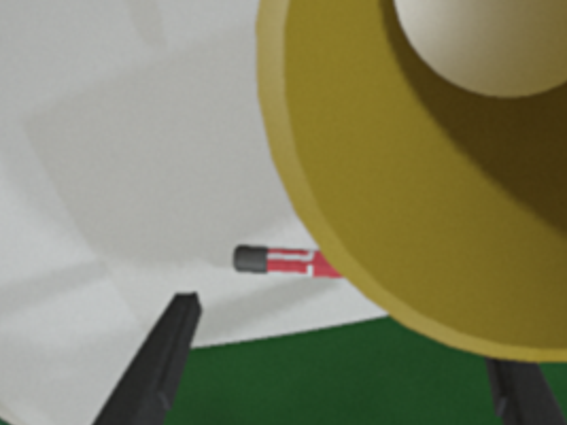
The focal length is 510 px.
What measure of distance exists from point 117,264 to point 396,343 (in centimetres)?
10.1

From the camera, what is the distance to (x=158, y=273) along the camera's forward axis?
0.179 meters

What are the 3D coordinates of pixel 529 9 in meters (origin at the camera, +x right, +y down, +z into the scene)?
(0.058, -0.048, 0.106)

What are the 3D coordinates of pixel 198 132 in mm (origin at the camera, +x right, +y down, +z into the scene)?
(-24, -22, 144)

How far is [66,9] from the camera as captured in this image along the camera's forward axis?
0.129 meters

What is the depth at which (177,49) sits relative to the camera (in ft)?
0.430

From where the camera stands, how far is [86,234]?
175 mm

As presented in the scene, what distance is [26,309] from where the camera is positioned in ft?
0.681

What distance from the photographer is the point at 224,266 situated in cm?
17.2

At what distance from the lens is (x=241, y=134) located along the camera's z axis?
0.143 metres

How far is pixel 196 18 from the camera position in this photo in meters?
0.125

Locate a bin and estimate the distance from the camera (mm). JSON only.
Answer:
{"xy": [404, 421], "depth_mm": 135}
